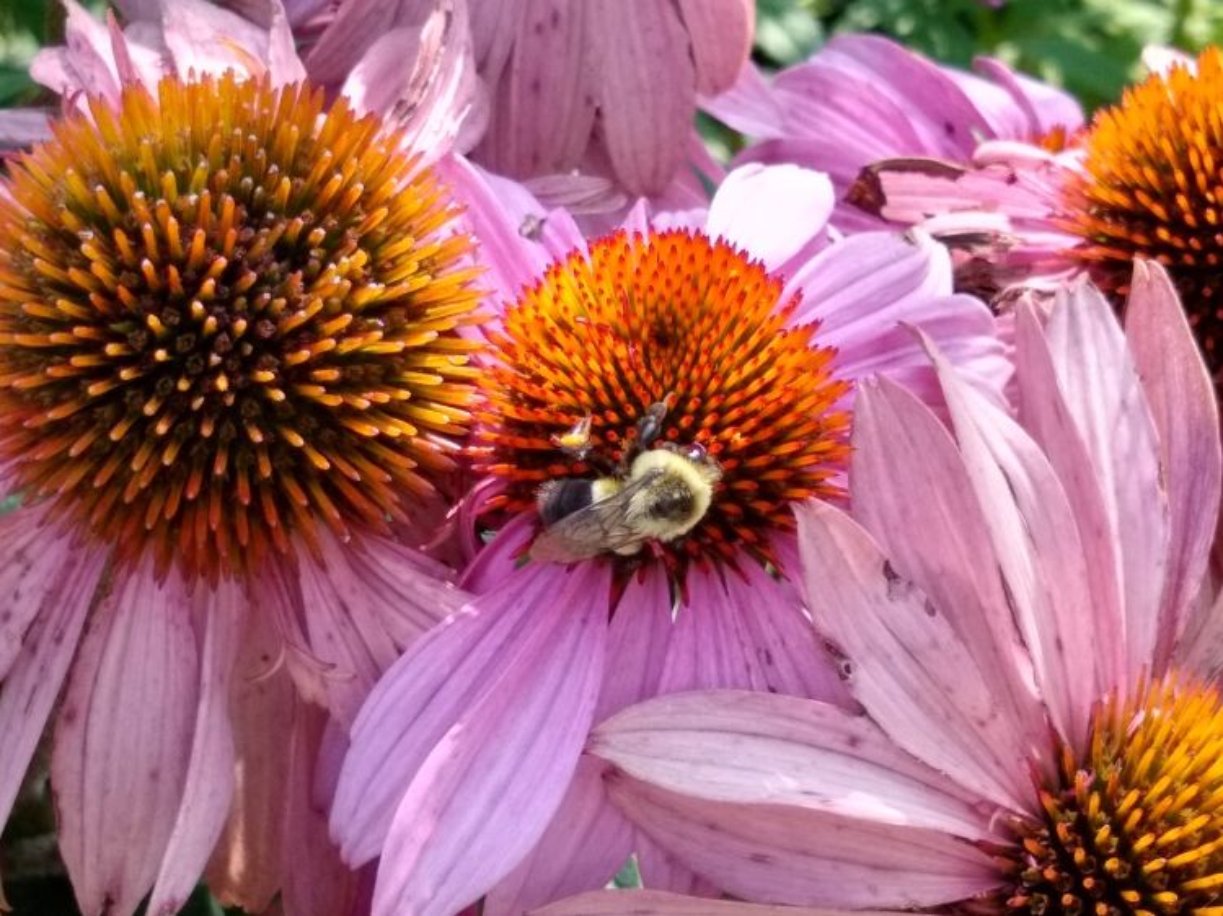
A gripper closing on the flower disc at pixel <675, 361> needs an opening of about 31 millimetres.
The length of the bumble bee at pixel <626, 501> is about 16 millimetres.
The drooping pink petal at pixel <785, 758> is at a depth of 169 millimetres.
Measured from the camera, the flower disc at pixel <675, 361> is 182 millimetres away.
